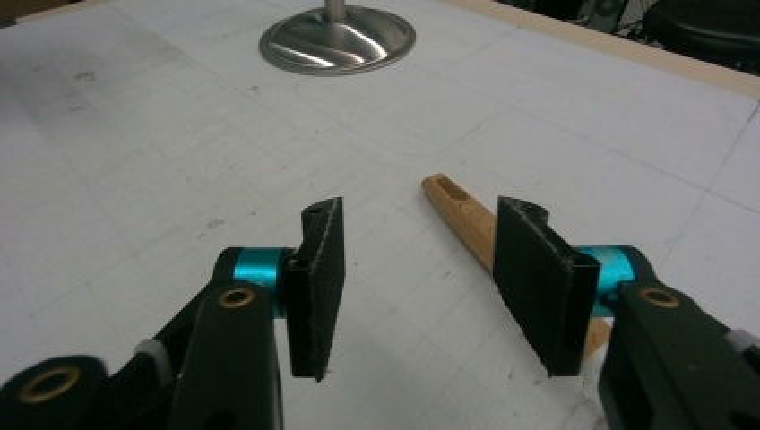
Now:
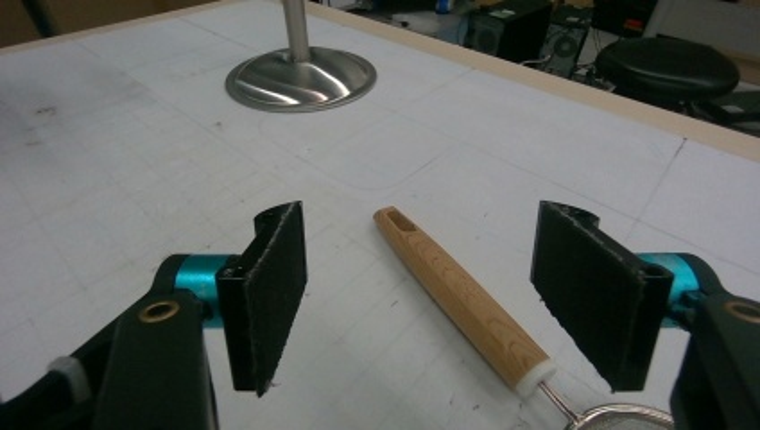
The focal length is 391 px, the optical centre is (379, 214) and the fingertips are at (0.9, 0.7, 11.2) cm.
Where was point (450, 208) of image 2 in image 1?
[501, 176]
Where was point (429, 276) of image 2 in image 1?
[483, 247]
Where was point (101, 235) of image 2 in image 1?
[147, 201]
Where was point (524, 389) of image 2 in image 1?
[589, 366]
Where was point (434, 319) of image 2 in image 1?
[489, 291]
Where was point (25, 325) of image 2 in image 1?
[83, 287]
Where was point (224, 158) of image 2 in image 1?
[263, 123]
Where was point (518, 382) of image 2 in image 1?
[586, 359]
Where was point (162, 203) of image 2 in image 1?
[204, 169]
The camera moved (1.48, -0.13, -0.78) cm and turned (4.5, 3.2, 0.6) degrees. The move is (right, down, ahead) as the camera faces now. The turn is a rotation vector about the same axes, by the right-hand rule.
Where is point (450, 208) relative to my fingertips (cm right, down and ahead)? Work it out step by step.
Match in image 1: (501, 176)
Lens distortion: small
With the camera's turn undone = (501, 176) rotated by (-4.5, -3.2, -0.6) degrees = (477, 206)
Shift in x = 477 − 450 = 27 px
Pixels from centre = 477 − 379 = 98 px
Depth = (focal length × move right − pixels from centre × move ahead) / shift = (391 × 1.48 − 98 × (-0.78)) / 27 = (578.68 − (-76.44)) / 27 = 655.12 / 27 = 24.3 cm
Right of the camera = (x − centre x) × depth / focal length = (450 − 379) × 24.3 / 391 = 4.4 cm
Down from the camera = (y − centre y) × depth / focal length = (208 − 214) × 24.3 / 391 = -0.4 cm
From the fingertips = (right, down, depth) − fingertips = (4.4, -0.4, 24.3) − (0.9, 0.7, 11.2) = (3.5, -1.1, 13.1) cm
If I closed now, would that point be between the fingertips? no
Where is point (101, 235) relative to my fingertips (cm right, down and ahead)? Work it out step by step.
Match in image 1: (147, 201)
Lens distortion: small, but the shift is too small to rely on once the turn is undone
Depth ≈ 22.7 cm
Right of the camera ≈ -16.3 cm
Down from the camera ≈ 1.2 cm
From the fingertips = (right, down, depth) − fingertips = (-16.3, 1.2, 22.7) − (0.9, 0.7, 11.2) = (-17.2, 0.5, 11.5) cm
If I closed now, would that point be between the fingertips? no
